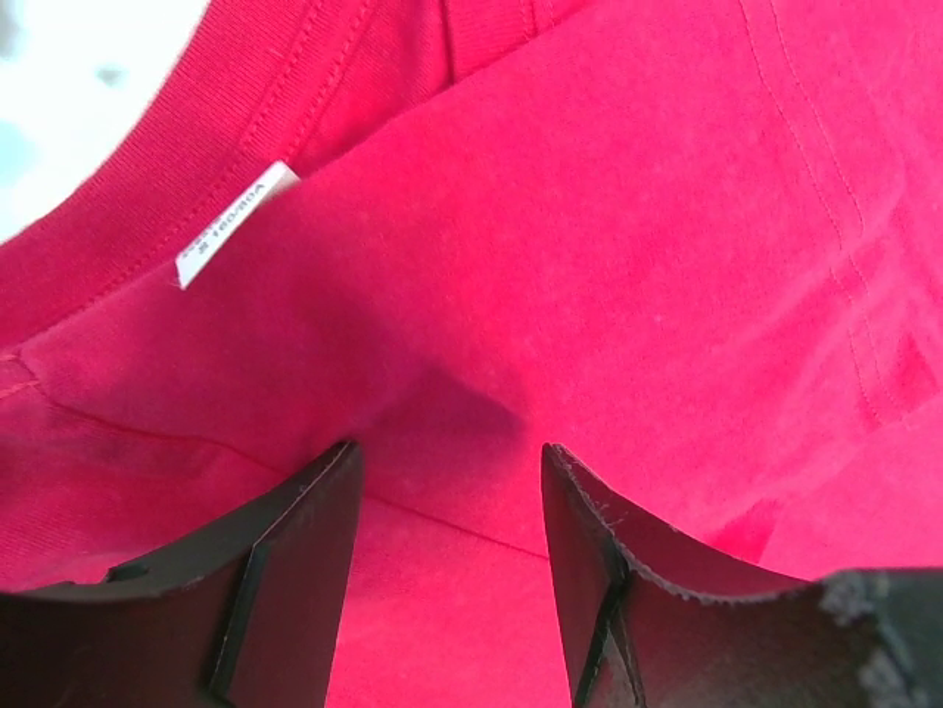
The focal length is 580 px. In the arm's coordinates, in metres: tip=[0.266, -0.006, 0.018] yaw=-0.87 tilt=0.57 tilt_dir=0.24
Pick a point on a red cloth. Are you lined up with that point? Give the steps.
Red cloth: pixel (626, 232)
Going straight down, the gripper lands at: (444, 443)
Error right in the image ≈ 0.050 m
Error up in the image ≈ 0.053 m
Image right, in the arm's axes = (cos(yaw), sin(yaw)) = (cos(-0.87), sin(-0.87)) = (0.645, -0.764)
Image up, in the arm's axes = (-sin(yaw), cos(yaw)) = (0.764, 0.645)
Move = error right × image right + error up × image up = 0.050 × (0.645, -0.764) + 0.053 × (0.764, 0.645) = (0.073, -0.004) m
Goal = tip + move = (0.266, -0.006) + (0.073, -0.004) = (0.339, -0.010) m
Length of the move = √(0.073² + (-0.004)²) = 0.073 m
Lined up (within 0.02 m)? 0.073 ≥ 0.02, so no
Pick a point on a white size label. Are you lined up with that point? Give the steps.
White size label: pixel (276, 177)
Going straight down, the gripper lands at: (444, 443)
Error right in the image ≈ -0.036 m
Error up in the image ≈ 0.068 m
Image right, in the arm's axes = (cos(yaw), sin(yaw)) = (cos(-0.87), sin(-0.87)) = (0.645, -0.764)
Image up, in the arm's axes = (-sin(yaw), cos(yaw)) = (0.764, 0.645)
Move = error right × image right + error up × image up = -0.036 × (0.645, -0.764) + 0.068 × (0.764, 0.645) = (0.029, 0.071) m
Goal = tip + move = (0.266, -0.006) + (0.029, 0.071) = (0.295, 0.065) m
Length of the move = √(0.029² + 0.071²) = 0.077 m
Lined up (within 0.02 m)? 0.077 ≥ 0.02, so no
